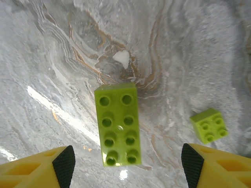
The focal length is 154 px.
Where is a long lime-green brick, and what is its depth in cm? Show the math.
Position in the image: (117, 124)
Endpoints: (98, 126), (138, 123)
Apparent size = √((138 - 98)² + (126 - 123)²) = 40 px
Actual size ≈ 3.1 cm
Depth = focal length × actual size / apparent size = 154 × 3.1 / 40 = 11.9 cm
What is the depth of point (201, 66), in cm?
18.6
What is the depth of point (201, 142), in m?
0.204
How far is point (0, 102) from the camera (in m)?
0.191
